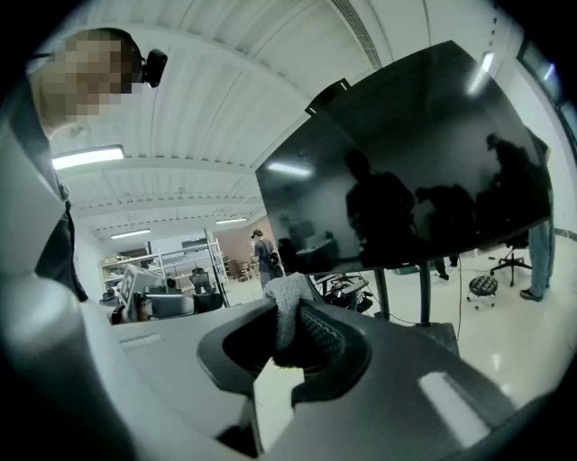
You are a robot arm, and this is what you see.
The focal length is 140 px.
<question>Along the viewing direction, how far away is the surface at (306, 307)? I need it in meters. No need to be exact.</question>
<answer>0.09 m.</answer>
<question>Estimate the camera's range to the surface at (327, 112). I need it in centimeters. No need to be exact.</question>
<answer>47 cm.</answer>
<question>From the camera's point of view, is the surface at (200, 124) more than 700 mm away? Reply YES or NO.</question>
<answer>YES.</answer>
